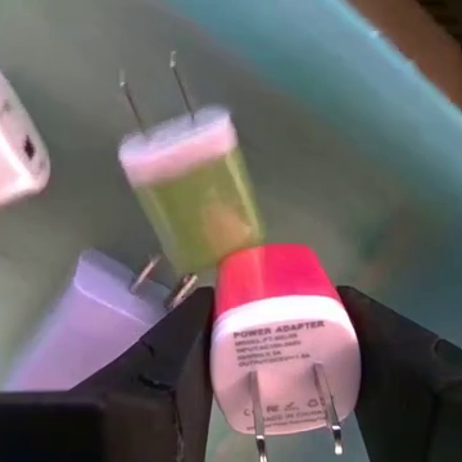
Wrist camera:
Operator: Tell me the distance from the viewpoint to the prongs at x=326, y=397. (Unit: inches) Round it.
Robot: 3 inches
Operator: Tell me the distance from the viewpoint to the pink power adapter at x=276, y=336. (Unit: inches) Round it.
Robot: 3 inches
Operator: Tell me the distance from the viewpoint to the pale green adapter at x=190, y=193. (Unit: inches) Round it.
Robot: 4 inches
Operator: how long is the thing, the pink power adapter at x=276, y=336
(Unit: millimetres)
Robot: 42 millimetres
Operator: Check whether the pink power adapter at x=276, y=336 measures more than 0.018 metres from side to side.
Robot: yes
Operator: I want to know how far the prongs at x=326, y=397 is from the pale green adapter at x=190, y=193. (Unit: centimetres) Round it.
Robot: 5 centimetres
